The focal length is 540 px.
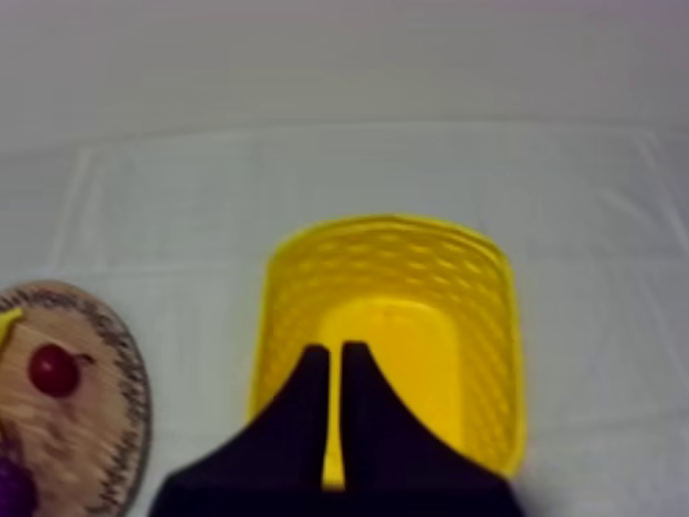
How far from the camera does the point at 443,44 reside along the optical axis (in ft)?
1.786

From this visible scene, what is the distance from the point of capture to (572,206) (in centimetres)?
53.3

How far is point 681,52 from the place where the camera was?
1.692ft

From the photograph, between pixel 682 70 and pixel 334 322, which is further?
pixel 682 70

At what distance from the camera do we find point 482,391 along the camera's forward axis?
0.409m

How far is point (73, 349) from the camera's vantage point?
473 millimetres

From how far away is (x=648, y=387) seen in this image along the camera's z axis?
1.385 ft

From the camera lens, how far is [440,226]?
40.5cm

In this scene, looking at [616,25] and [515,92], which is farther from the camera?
[515,92]

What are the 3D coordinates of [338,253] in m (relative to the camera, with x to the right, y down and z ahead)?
(-0.004, -0.004, 0.436)

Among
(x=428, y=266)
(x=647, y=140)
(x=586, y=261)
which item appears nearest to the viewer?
(x=428, y=266)

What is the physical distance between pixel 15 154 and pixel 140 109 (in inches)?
8.67

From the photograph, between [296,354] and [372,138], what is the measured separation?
285 mm

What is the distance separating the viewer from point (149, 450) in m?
0.424

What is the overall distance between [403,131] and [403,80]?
60mm

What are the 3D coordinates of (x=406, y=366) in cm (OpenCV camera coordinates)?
(5.3, 9.3, 45.1)

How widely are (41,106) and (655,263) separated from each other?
0.753 metres
